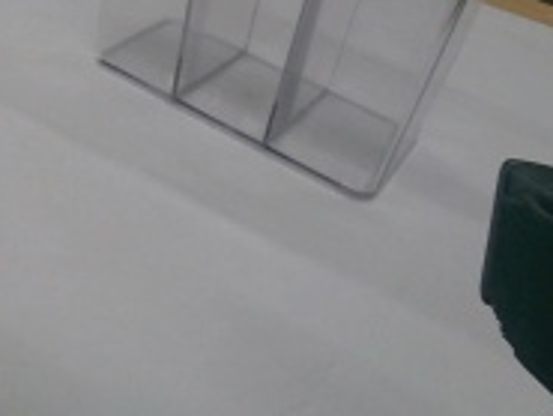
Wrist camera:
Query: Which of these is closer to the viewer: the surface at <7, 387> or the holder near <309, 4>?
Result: The surface at <7, 387> is nearer the lens.
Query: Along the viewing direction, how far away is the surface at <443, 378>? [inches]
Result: Around 7.5 in.
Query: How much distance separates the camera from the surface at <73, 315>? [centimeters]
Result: Somewhere near 17.3 cm.
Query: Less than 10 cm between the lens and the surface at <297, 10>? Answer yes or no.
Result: No.
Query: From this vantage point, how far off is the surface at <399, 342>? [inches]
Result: Somewhere near 7.7 in.
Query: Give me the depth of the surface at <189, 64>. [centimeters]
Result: Its depth is about 24.0 cm.
